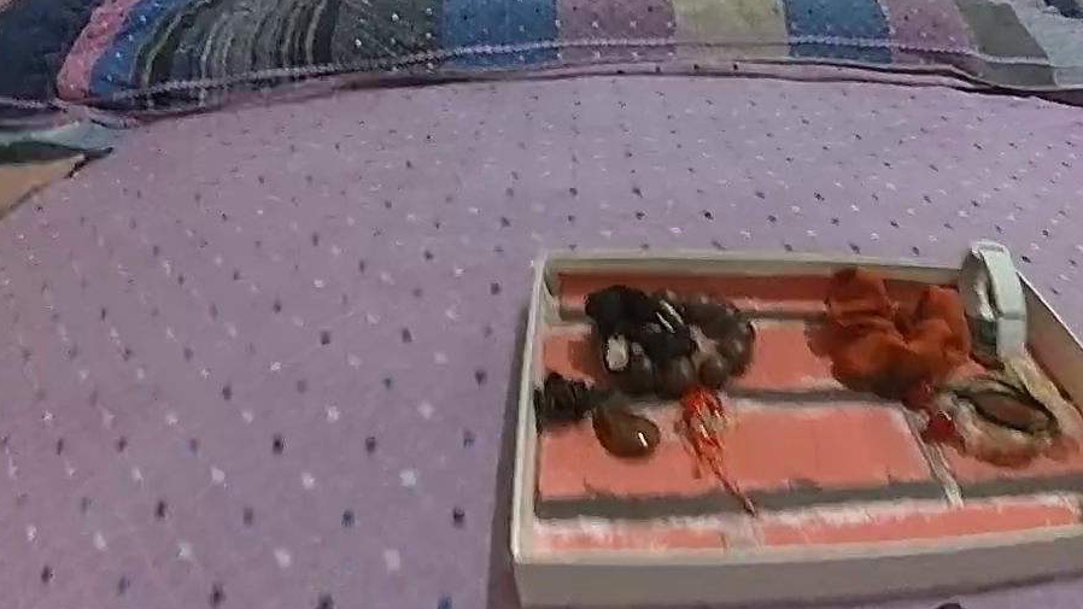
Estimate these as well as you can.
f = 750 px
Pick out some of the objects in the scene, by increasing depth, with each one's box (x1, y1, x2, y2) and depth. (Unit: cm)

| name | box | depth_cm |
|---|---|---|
| brown oval pendant | [592, 404, 661, 458] | 36.4 |
| red string charm | [678, 383, 759, 516] | 38.1 |
| rust red scrunchie | [823, 268, 972, 404] | 38.7 |
| dark beaded bracelet | [585, 286, 755, 398] | 39.4 |
| white wristwatch | [959, 241, 1028, 364] | 43.5 |

